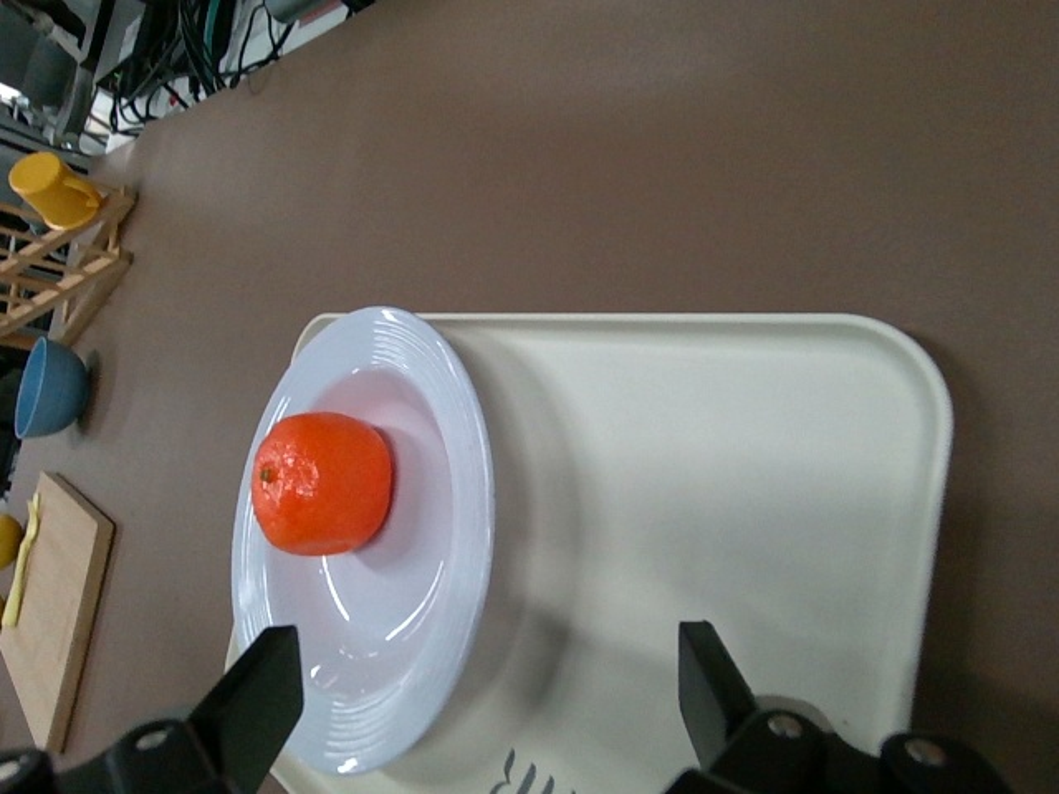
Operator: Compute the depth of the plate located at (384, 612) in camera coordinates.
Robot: about 333 millimetres
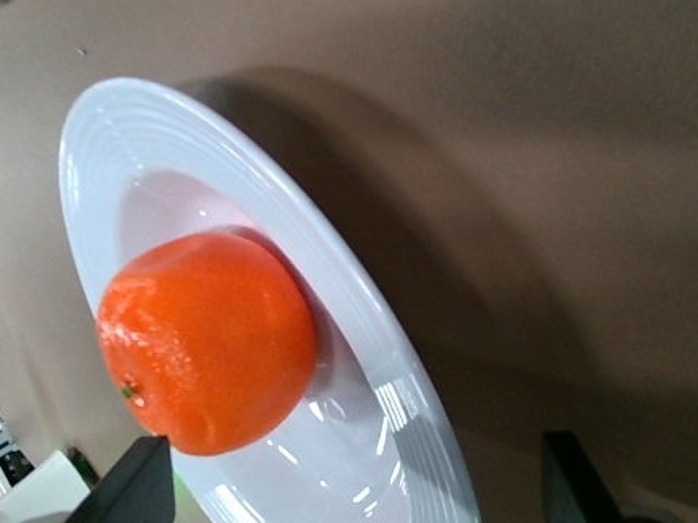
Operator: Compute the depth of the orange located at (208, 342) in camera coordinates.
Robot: about 177 millimetres
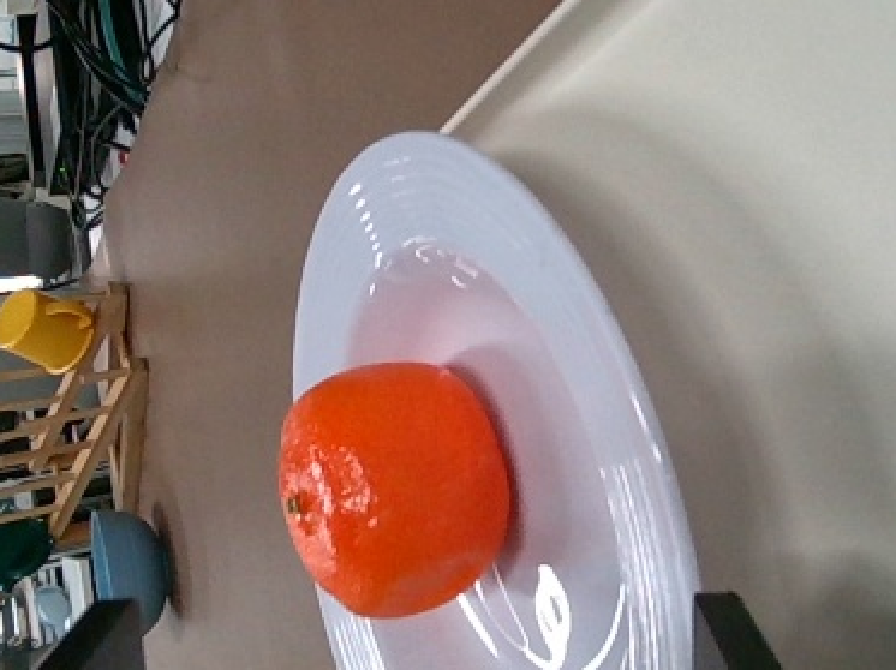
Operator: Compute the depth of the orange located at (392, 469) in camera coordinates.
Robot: about 251 millimetres
